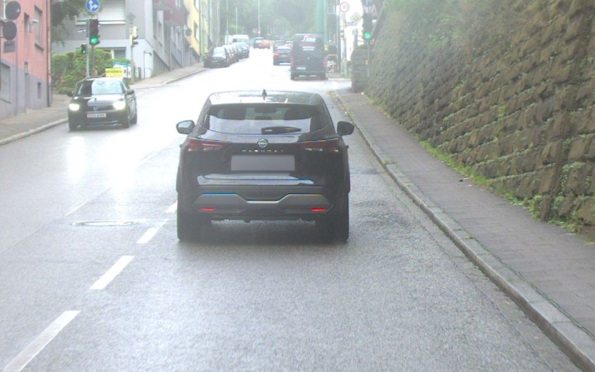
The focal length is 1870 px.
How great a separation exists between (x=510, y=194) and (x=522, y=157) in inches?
22.7

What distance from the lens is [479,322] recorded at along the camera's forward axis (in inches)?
541

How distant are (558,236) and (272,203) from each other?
308 centimetres

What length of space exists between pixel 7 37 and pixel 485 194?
30.5m

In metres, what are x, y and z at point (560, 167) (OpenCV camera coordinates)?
(2.99, -0.20, 21.32)

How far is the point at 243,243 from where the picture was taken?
1878cm

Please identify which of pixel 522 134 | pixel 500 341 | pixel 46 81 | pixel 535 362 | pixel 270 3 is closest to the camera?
pixel 535 362

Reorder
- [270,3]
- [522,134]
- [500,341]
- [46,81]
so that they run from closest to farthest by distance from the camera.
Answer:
[500,341] → [270,3] → [522,134] → [46,81]

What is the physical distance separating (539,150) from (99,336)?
12.8 meters

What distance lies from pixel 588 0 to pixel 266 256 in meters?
5.83

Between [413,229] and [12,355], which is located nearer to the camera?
[12,355]

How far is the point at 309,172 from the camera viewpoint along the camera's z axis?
61.7 feet

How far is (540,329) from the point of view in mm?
13006

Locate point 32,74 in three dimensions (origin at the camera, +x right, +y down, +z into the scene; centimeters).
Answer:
(-856, -357, 6040)

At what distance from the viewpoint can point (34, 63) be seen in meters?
60.7

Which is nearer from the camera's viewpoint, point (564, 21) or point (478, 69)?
point (564, 21)

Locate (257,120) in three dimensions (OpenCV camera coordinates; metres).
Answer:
(-0.40, -0.65, 18.76)

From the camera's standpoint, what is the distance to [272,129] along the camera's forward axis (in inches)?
739

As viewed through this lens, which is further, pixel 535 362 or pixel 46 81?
pixel 46 81

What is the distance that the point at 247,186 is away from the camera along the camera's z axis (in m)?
18.8

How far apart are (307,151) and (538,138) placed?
272 inches

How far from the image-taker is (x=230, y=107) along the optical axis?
1891cm

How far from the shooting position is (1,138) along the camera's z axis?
1872 inches
